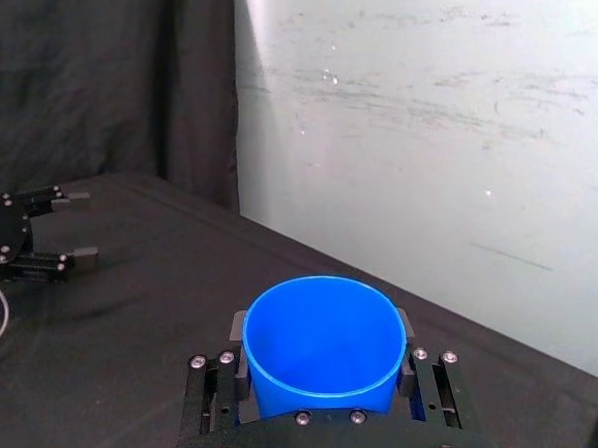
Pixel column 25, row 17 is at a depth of 637 millimeters.
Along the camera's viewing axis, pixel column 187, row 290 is 451 millimeters out.
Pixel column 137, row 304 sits 425 millimeters from the camera.
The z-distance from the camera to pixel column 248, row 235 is 576 millimeters.
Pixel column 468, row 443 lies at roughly 114 millimeters from the camera.
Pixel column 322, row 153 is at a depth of 839 millimeters.
